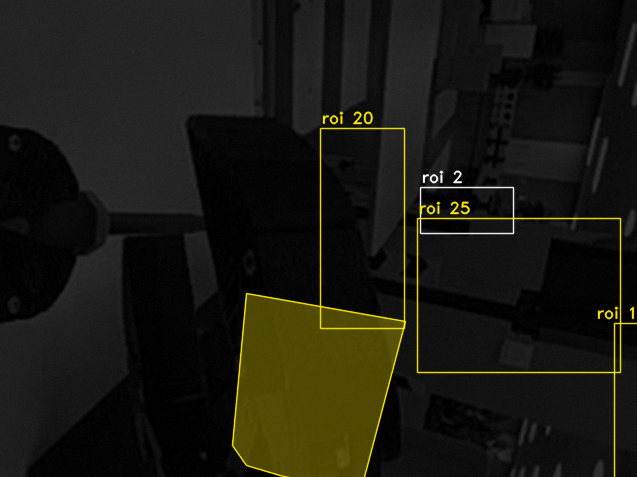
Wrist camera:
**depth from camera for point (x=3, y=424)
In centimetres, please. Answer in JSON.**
{"value_cm": 35.5}

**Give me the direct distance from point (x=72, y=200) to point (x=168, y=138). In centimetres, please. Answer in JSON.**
{"value_cm": 32.1}

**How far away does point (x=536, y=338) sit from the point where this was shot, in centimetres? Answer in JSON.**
{"value_cm": 170.3}

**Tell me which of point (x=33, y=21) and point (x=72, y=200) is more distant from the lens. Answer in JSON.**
{"value": "point (x=33, y=21)"}

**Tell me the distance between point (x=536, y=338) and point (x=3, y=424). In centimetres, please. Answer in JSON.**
{"value_cm": 161.2}

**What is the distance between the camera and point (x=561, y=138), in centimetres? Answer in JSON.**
{"value_cm": 1250.1}

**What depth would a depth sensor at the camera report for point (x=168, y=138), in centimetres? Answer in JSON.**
{"value_cm": 48.2}

